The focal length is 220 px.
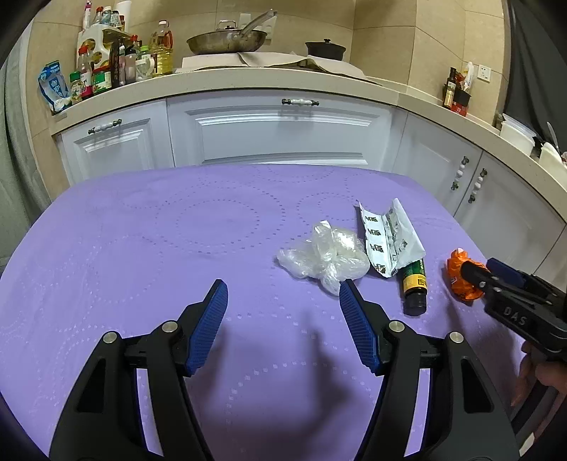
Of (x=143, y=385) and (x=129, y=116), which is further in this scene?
(x=129, y=116)

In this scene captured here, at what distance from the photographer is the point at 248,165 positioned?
1.190 ft

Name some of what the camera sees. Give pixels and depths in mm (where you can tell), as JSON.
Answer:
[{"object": "beige counter", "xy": [319, 80], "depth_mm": 547}, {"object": "wok", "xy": [226, 40]}, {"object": "socket", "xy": [483, 72]}, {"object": "black pot", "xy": [325, 48], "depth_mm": 685}]

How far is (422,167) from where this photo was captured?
0.66 m

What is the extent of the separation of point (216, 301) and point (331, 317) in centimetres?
10.4

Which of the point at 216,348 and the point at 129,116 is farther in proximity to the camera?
the point at 129,116

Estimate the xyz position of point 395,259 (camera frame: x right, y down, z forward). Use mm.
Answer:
(114, 32, 204)

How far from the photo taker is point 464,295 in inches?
6.48

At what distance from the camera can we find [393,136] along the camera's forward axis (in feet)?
2.46

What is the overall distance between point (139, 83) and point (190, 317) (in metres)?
0.63

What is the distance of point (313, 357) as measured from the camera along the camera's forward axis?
13.9cm

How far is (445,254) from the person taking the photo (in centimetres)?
22.7

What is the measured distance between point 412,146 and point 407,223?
0.66m

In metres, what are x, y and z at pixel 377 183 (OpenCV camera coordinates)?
(0.161, -0.080, 0.351)

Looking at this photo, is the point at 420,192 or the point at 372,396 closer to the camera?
the point at 372,396

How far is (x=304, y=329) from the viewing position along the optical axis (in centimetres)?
15.6

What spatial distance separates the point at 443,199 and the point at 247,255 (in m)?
0.69

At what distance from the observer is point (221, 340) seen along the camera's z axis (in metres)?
0.14
